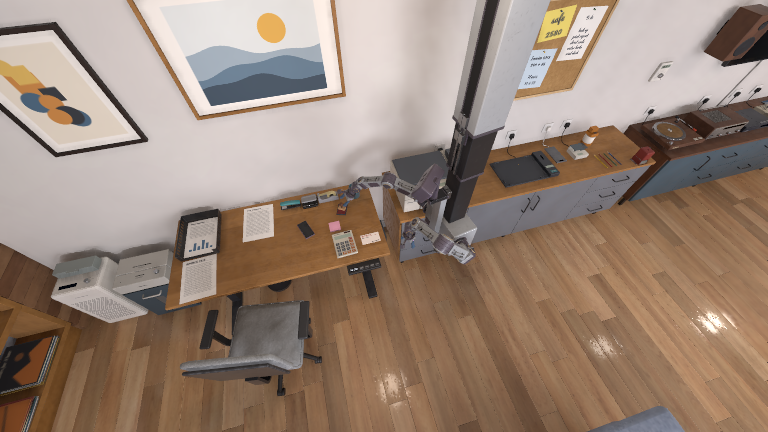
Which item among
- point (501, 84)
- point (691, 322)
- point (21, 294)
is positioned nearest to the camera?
point (501, 84)

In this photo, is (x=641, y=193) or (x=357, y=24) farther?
(x=641, y=193)

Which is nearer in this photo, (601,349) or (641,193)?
(601,349)

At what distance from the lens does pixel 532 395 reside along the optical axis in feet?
7.114

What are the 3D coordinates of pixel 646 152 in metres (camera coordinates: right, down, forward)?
(2.056, -0.497, 2.382)

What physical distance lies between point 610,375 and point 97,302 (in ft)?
12.466

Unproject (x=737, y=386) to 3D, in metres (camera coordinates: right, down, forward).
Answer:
(2.546, 1.228, 2.191)

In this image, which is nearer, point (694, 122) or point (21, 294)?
point (21, 294)

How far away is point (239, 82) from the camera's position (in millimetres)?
1602

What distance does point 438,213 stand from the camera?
1627mm

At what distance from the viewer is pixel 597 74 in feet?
7.388

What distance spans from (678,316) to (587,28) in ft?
7.785

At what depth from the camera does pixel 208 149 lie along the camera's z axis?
6.138ft

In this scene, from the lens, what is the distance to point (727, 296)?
2590 mm

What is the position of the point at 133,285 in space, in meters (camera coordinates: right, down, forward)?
(-1.756, 0.487, 2.133)

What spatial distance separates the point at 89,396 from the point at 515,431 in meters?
3.008

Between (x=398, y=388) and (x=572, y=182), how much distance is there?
2.045m

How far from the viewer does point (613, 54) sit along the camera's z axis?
2.146m

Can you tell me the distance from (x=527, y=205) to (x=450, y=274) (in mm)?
875

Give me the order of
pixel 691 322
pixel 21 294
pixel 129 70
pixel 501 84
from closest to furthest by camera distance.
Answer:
pixel 501 84 → pixel 129 70 → pixel 21 294 → pixel 691 322

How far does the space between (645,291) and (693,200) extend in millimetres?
1432

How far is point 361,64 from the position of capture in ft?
5.630

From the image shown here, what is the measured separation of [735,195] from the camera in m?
3.252
